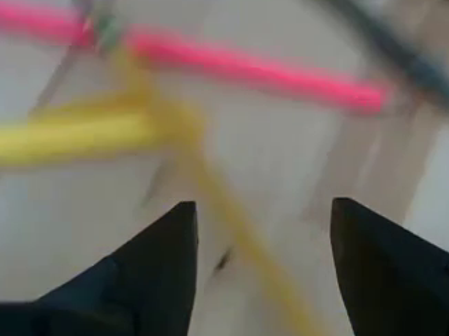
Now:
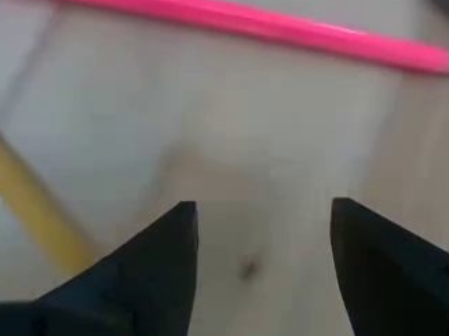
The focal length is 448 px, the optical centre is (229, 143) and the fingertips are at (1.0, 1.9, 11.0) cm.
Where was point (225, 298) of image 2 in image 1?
[202, 298]
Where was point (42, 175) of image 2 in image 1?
[53, 190]
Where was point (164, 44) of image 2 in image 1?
[156, 82]
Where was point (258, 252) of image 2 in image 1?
[227, 256]
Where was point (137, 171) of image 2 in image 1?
[132, 185]
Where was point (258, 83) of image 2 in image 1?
[231, 114]
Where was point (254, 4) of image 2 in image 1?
[229, 50]
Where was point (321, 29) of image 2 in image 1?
[281, 71]
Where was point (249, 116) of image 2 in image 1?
[225, 141]
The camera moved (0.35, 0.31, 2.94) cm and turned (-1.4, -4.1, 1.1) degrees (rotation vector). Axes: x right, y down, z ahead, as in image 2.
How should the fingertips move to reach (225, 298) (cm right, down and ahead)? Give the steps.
Match in image 1: (202, 298)
Lens distortion: small
Without the rotation = (202, 298) rotated by (1.4, 4.1, -1.1) degrees = (237, 286)
Disparity in x = 237 − 225 = 12 px
Pixels from centre = 237 − 229 = 8 px
Depth = (focal length × move right − pixels from centre × move ahead) / disparity = (448 × 0.35 − 8 × 2.94) / 12 = (156.8 − 23.52) / 12 = 133.28 / 12 = 11.1 cm
Right of the camera = (x − centre x) × depth / focal length = (225 − 229) × 11.1 / 448 = -0.1 cm
Down from the camera = (y − centre y) × depth / focal length = (298 − 143) × 11.1 / 448 = 3.8 cm
Offset = (right, down, depth) − fingertips = (-0.1, 3.8, 11.1) − (1.0, 1.9, 11.0) = (-1.1, 1.9, 0.1) cm
Would closing now pinch that exact spot? no
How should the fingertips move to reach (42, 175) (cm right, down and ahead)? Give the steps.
Match in image 1: (53, 190)
Lens distortion: small
Without the rotation = (53, 190) rotated by (1.4, 4.1, -1.1) degrees = (90, 181)
Disparity in x = 90 − 42 = 48 px
Pixels from centre = 90 − 229 = -139 px
Depth = (focal length × move right − pixels from centre × move ahead) / disparity = (448 × 0.35 − (-139) × 2.94) / 48 = (156.8 − (-408.66)) / 48 = 565.46 / 48 = 11.8 cm
Right of the camera = (x − centre x) × depth / focal length = (42 − 229) × 11.8 / 448 = -4.9 cm
Down from the camera = (y − centre y) × depth / focal length = (175 − 143) × 11.8 / 448 = 0.8 cm
Offset = (right, down, depth) − fingertips = (-4.9, 0.8, 11.8) − (1.0, 1.9, 11.0) = (-5.9, -1.1, 0.8) cm
Would closing now pinch that exact spot? no
